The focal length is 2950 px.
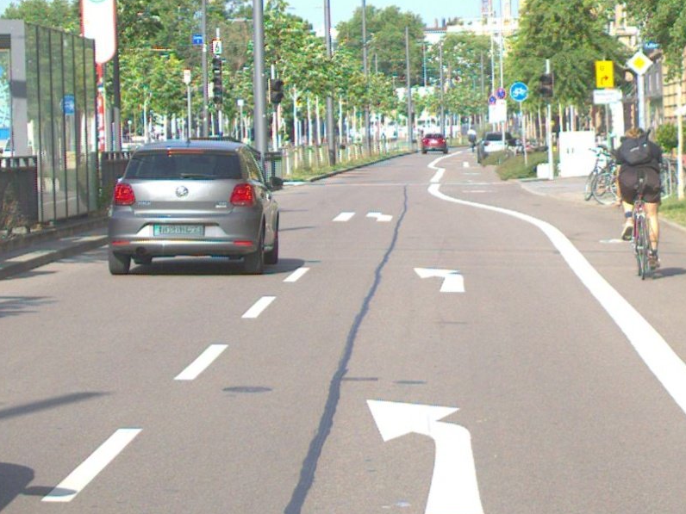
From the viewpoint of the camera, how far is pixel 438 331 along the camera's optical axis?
74.3 feet

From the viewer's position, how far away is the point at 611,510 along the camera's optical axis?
12.2 metres

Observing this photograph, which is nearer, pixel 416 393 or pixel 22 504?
pixel 22 504

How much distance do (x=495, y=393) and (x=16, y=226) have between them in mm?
16541

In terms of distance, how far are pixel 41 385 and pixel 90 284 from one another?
11559 mm

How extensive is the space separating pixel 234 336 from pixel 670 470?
878 cm

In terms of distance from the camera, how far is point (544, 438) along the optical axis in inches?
595

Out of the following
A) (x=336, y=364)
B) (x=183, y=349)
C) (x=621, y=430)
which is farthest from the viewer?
(x=183, y=349)

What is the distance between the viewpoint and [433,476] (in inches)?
532

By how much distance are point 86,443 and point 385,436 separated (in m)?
1.57

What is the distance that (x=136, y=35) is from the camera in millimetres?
47513

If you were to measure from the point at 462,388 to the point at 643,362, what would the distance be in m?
2.41

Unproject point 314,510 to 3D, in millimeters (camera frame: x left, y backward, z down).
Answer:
(117, -12190, 1040)

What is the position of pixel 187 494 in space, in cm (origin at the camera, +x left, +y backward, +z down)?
(67, -1271, 101)

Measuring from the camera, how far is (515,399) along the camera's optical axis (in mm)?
17282

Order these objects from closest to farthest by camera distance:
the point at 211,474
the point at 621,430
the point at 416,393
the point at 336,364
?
the point at 211,474 < the point at 621,430 < the point at 416,393 < the point at 336,364

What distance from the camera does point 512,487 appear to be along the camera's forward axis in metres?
13.0

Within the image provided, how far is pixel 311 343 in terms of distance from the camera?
21267mm

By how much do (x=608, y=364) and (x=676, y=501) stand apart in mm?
7023

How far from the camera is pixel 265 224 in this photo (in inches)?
1203

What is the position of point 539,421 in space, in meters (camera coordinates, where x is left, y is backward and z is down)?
(-1.06, -15.85, 0.88)

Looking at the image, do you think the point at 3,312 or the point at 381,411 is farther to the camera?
the point at 3,312

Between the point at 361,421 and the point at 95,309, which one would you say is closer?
the point at 361,421
